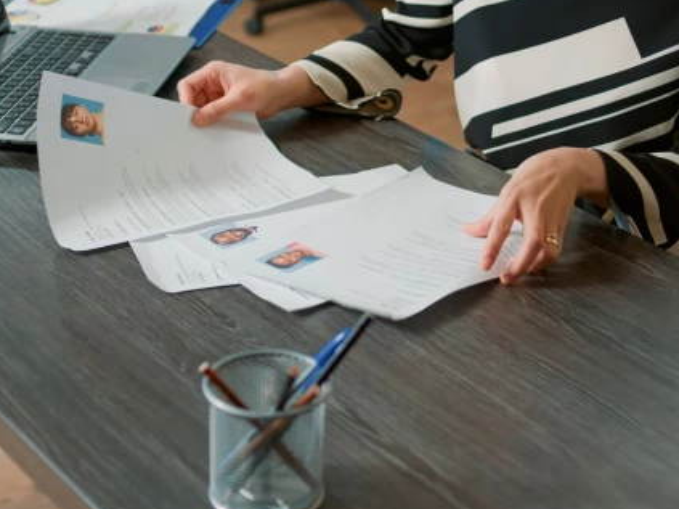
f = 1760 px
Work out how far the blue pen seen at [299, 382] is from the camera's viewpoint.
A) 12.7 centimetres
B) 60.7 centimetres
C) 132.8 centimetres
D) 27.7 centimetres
C) 132.8 centimetres

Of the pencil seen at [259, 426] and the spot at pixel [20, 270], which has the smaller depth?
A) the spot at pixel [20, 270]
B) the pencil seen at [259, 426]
B) the pencil seen at [259, 426]

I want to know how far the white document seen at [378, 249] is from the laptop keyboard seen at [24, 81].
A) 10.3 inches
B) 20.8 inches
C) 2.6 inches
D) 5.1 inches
B) 20.8 inches

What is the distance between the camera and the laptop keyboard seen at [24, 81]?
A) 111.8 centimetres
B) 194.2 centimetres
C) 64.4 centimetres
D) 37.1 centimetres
B) 194.2 centimetres

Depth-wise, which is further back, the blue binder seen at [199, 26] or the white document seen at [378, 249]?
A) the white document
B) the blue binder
B) the blue binder

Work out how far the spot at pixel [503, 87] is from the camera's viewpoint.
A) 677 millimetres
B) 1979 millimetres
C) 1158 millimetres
B) 1979 millimetres

